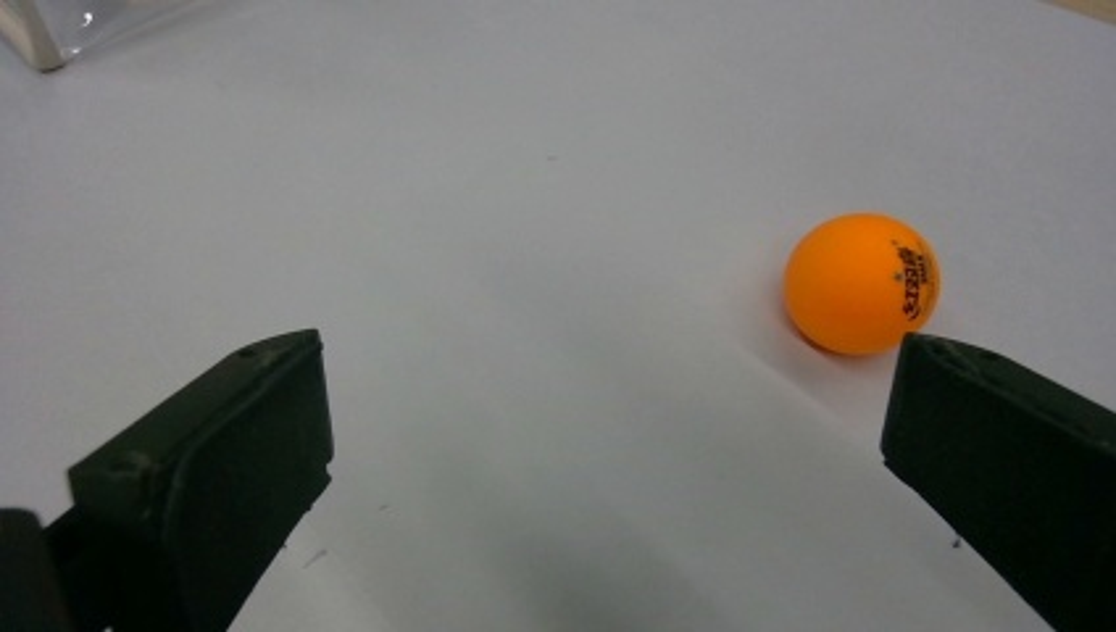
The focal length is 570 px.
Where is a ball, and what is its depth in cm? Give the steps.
Pixel: (864, 283)
Opposite edges: (862, 214), (862, 356)
Size in the image = 356 − 214 = 142 px
Physical size ≈ 3.9 cm
Distance = focal length × physical size ÷ size in the image = 570 × 3.9 ÷ 142 = 15.7 cm
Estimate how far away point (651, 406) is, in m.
0.163
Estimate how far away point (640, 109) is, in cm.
23.2
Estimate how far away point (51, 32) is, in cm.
23.4
